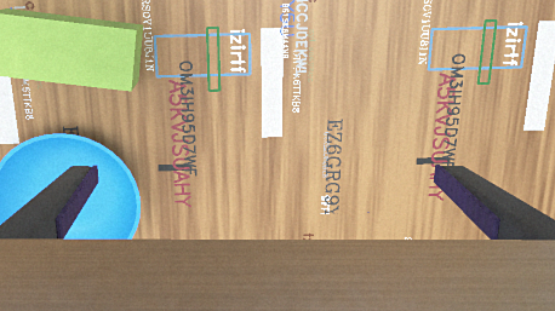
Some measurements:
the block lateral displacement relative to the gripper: left by 12.1 centimeters
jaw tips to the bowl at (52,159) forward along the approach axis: 22.0 centimeters
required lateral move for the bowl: left
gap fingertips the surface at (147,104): 24.2 centimeters
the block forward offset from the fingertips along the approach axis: 19.3 centimeters
